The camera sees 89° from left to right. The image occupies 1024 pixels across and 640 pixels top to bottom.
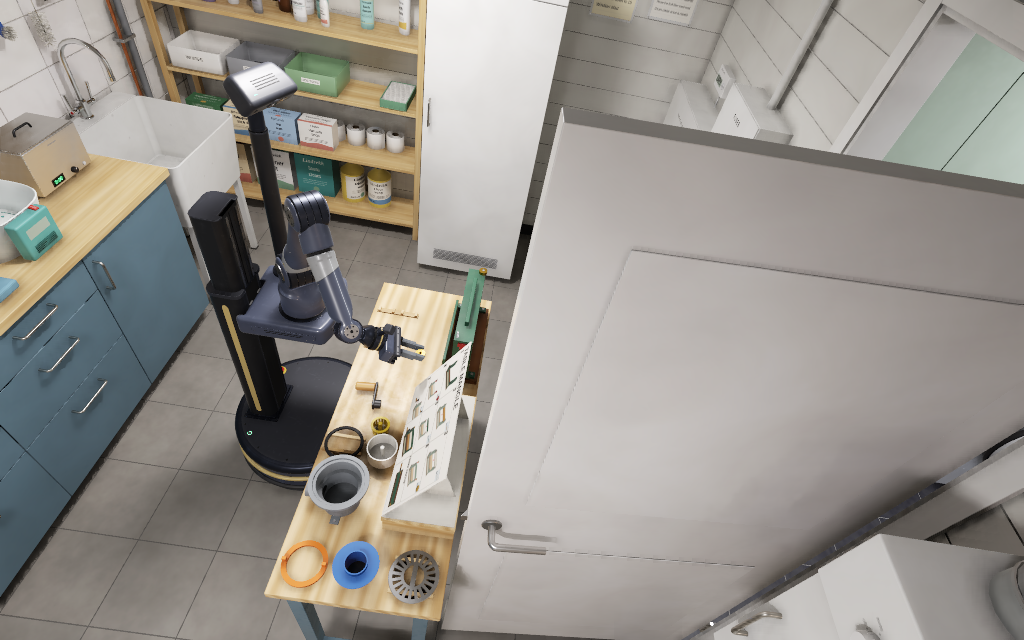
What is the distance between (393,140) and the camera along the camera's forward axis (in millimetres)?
3203

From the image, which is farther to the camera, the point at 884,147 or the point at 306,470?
the point at 306,470

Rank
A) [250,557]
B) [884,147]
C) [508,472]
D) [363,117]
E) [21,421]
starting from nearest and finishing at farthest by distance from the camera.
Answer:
[508,472]
[884,147]
[21,421]
[250,557]
[363,117]

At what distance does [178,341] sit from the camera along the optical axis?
2526 millimetres

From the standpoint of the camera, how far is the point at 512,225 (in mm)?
3032

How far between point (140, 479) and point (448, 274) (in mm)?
1898

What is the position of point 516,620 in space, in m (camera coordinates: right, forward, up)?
(0.016, 1.846, -1.064)

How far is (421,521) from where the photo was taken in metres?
1.367

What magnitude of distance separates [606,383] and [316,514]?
0.992 m

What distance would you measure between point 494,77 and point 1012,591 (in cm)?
242.2

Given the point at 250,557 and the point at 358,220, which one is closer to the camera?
the point at 250,557

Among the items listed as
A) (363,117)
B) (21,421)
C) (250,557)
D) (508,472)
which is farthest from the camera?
(363,117)

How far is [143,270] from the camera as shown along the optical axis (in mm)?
2181

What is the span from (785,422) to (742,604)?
1744mm

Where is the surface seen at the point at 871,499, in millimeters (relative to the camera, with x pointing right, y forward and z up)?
(780, 1130, -389)

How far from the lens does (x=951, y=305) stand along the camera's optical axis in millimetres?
702

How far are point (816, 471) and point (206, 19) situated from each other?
358.5cm

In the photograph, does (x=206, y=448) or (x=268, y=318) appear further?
(x=206, y=448)

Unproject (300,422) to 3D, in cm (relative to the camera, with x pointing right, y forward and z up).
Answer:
(-89.0, 219.3, -43.1)

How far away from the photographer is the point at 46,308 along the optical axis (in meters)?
1.731

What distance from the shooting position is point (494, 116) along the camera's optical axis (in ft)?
8.455

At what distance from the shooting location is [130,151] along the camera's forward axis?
2620 millimetres

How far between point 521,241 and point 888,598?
315.8cm
